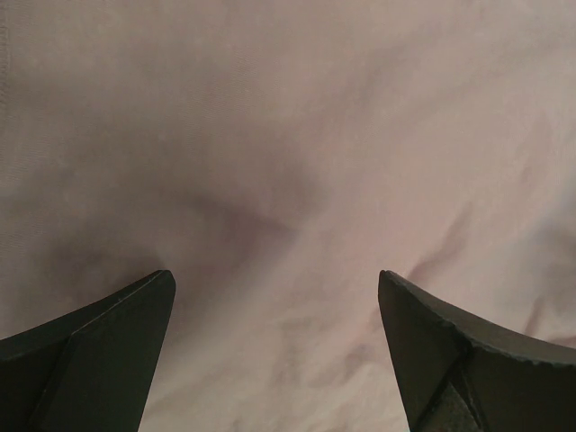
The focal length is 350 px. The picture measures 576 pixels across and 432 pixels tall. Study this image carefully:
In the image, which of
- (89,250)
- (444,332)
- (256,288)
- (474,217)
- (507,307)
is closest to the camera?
(444,332)

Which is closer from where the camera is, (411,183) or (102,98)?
(102,98)

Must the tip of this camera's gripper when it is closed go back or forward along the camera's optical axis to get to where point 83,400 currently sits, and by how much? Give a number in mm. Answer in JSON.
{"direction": "back", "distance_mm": 65}

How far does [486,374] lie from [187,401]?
0.593 ft

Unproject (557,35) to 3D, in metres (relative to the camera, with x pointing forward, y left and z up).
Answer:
(0.244, -0.185, 0.129)

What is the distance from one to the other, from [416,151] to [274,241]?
0.105m

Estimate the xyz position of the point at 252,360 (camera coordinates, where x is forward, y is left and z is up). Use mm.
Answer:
(213, 25, -86)

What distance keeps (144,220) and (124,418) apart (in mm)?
77

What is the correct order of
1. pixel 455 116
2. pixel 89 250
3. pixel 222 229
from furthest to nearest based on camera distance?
pixel 455 116
pixel 222 229
pixel 89 250

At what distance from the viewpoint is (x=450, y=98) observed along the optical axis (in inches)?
8.44

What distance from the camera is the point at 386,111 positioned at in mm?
194

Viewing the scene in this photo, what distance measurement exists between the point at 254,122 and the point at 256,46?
32mm

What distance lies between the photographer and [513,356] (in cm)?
6.2

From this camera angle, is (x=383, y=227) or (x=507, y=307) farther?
(x=507, y=307)

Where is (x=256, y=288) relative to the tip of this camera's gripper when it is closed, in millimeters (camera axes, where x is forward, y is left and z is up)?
(46, 12, -14)

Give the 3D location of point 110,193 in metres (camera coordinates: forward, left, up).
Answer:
(0.140, 0.074, 0.010)

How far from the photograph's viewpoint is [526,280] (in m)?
0.367

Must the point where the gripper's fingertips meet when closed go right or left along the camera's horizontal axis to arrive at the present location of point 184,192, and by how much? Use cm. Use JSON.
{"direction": "left", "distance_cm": 4.0}

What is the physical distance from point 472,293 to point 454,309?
0.256 metres

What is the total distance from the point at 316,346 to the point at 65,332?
0.594 feet

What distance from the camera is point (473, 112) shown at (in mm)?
230

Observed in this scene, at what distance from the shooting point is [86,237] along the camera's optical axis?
142 millimetres

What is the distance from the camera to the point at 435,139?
0.221m

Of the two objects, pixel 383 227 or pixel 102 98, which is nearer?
pixel 102 98

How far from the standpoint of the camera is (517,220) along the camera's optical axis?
311 millimetres

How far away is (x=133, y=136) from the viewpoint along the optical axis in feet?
0.449

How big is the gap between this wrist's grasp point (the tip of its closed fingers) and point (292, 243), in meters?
0.049
